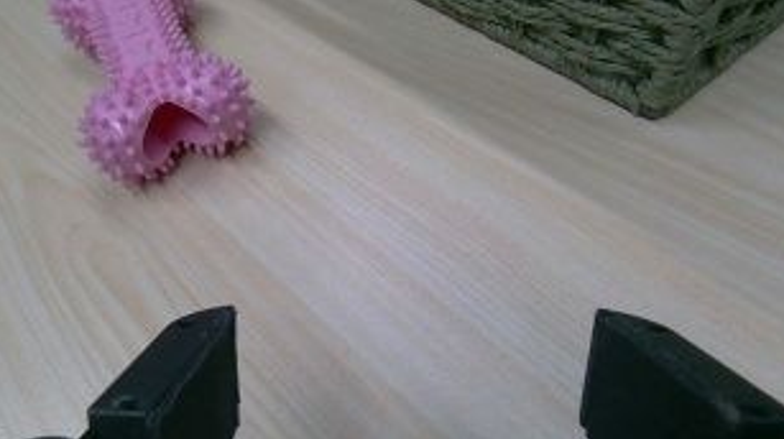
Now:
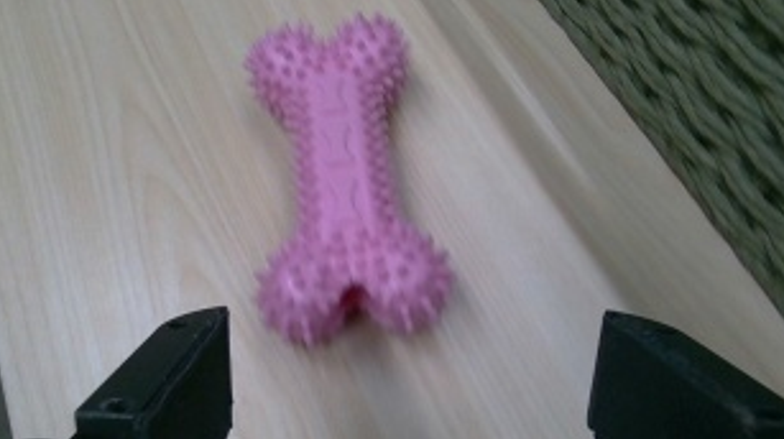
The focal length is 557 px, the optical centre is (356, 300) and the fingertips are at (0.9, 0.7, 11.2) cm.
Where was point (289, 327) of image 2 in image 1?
[121, 165]
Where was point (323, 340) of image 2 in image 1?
[156, 174]
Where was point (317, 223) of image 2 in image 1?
[123, 72]
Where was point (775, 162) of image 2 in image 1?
out of view
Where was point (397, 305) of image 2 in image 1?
[207, 113]
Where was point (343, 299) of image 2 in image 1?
[159, 122]
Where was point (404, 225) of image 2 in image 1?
[197, 54]
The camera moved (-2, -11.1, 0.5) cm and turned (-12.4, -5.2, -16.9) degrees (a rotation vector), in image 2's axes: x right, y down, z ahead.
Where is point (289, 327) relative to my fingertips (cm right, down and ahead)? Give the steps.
Same point in image 1: (121, 165)
Lens distortion: small
With the camera's turn undone = (121, 165) rotated by (12.4, 5.2, 16.9) degrees = (229, -25)
Parallax in y = -25 - 327 = -352 px
Pixels from centre = -25 - 300 = -325 px
Depth = (focal length * move down - pixels from centre * move ahead) / parallax = (557 * (-11.1) - (-325) * 0.5) / (-352) = (-6182.7 - (-162.5)) / (-352) = -6020.2 / (-352) = 17.1 cm
Right of the camera = (x - centre x) * depth / focal length = (289 - 356) * 17.1 / 557 = -2.1 cm
Down from the camera = (y - centre y) * depth / focal length = (327 - 300) * 17.1 / 557 = 0.8 cm
From the fingertips = (right, down, depth) - fingertips = (-2.1, 0.8, 17.1) - (0.9, 0.7, 11.2) = (-3.0, 0.1, 5.9) cm
Would the fingertips close on that exact spot? no
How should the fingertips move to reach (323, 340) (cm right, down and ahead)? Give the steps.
Same point in image 1: (156, 174)
Lens distortion: small
With the camera's turn undone = (156, 174) rotated by (12.4, 5.2, 16.9) degrees = (262, -5)
Parallax in y = -5 - 340 = -345 px
Pixels from centre = -5 - 300 = -305 px
Depth = (focal length * move down - pixels from centre * move ahead) / parallax = (557 * (-11.1) - (-305) * 0.5) / (-345) = (-6182.7 - (-152.5)) / (-345) = -6030.2 / (-345) = 17.5 cm
Right of the camera = (x - centre x) * depth / focal length = (323 - 356) * 17.5 / 557 = -1.0 cm
Down from the camera = (y - centre y) * depth / focal length = (340 - 300) * 17.5 / 557 = 1.3 cm
From the fingertips = (right, down, depth) - fingertips = (-1.0, 1.3, 17.5) - (0.9, 0.7, 11.2) = (-1.9, 0.6, 6.3) cm
Would the fingertips close on that exact spot? no
